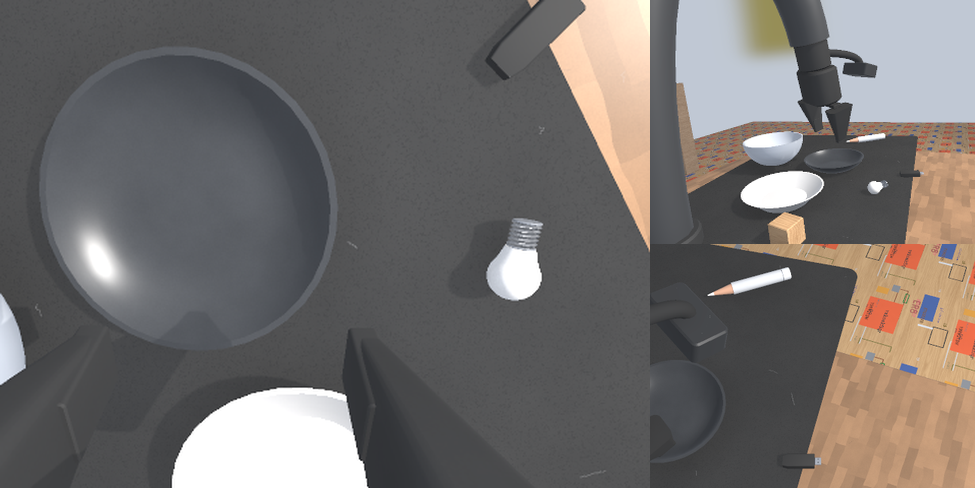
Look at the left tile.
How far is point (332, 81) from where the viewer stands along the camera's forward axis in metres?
0.180

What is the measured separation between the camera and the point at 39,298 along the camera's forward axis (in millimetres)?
206

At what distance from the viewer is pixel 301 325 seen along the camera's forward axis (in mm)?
210

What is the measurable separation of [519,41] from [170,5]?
0.476ft

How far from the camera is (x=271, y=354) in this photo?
0.214 meters

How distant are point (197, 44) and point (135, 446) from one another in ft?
0.726

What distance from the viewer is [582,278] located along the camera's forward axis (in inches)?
8.01

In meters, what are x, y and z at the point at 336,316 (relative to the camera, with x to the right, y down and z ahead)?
(0.005, 0.037, 0.208)

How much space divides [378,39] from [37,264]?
201 mm

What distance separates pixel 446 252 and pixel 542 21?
9.9 cm

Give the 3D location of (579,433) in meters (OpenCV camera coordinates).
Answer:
(0.129, 0.097, 0.224)

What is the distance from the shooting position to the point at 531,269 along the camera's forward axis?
0.183m

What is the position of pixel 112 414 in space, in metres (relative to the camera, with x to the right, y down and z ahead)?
(-0.123, 0.098, 0.224)

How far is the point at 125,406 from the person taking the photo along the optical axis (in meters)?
0.222

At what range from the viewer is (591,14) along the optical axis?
0.577ft

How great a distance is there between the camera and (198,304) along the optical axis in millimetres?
196
